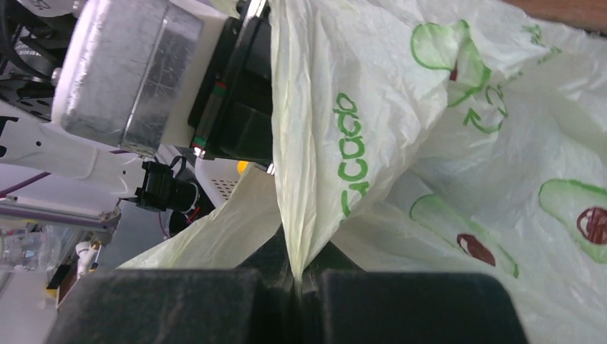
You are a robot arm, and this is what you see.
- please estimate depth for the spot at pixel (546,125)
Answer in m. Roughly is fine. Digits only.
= 0.29
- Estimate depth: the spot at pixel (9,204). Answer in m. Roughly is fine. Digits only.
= 0.70
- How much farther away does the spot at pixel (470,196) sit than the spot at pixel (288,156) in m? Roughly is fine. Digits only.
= 0.16
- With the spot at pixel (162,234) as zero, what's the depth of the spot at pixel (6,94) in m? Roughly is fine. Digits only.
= -0.49
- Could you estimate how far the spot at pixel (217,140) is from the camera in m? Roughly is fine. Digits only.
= 0.14
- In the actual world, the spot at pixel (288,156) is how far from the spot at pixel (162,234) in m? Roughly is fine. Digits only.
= 0.68
